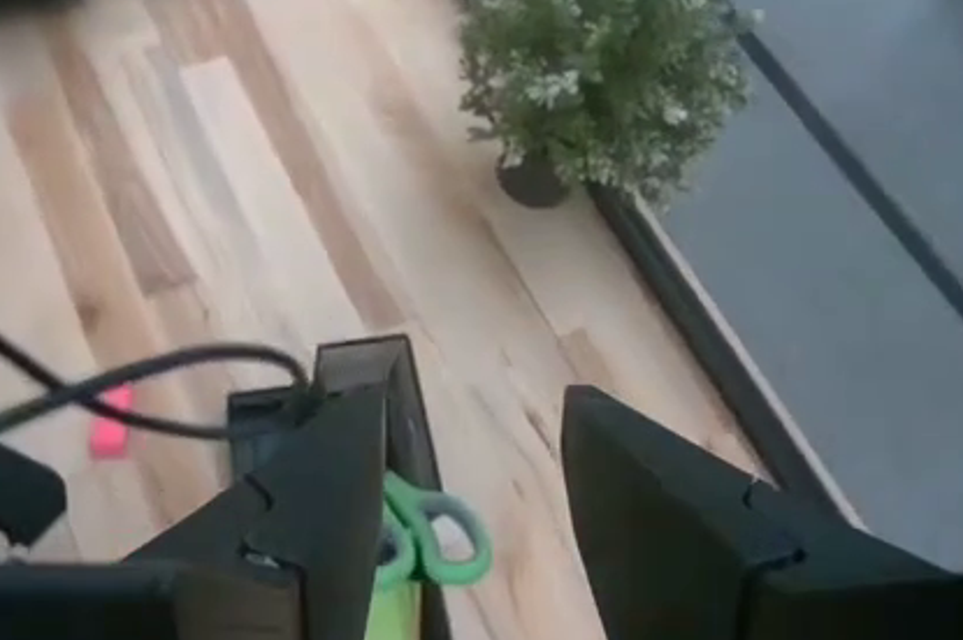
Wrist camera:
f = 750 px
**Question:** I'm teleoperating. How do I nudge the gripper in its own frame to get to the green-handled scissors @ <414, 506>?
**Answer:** Left by 0.006 metres / down by 0.179 metres / forward by 0.213 metres.

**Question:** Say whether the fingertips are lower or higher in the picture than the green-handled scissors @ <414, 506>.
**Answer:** Higher.

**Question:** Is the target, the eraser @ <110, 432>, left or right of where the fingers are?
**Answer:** Left.

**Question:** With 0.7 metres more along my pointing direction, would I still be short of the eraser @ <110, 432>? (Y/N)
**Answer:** N.

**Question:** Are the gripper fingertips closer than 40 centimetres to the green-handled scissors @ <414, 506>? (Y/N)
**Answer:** Y.

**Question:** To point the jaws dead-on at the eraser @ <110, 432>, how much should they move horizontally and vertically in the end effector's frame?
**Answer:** Left by 0.194 metres / down by 0.196 metres.

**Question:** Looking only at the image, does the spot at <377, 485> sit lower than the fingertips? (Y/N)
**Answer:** Y.

